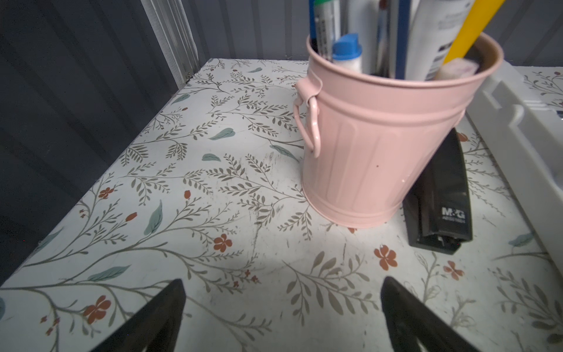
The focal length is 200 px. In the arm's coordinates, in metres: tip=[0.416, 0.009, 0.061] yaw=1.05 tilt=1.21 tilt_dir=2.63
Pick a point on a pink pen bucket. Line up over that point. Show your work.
Pink pen bucket: at (381, 145)
Where the gripper would land: (284, 309)
Gap right in the picture ≈ 0.053 m
Gap up in the picture ≈ 0.052 m
Picture right, in the arm's axes = (cos(yaw), sin(yaw)) = (cos(1.05), sin(1.05)) = (0.498, 0.867)
Picture up, in the arm's axes = (-sin(yaw), cos(yaw)) = (-0.867, 0.498)
Move = gap right × picture right + gap up × picture up = 0.053 × (0.498, 0.867) + 0.052 × (-0.867, 0.498) = (-0.019, 0.072) m
Goal = tip + move = (0.416, 0.009) + (-0.019, 0.072) = (0.397, 0.081) m
Length of the move = √((-0.019)² + 0.072²) = 0.074 m
Lined up before moving (within 0.02 m)? 0.074 ≥ 0.02, so no
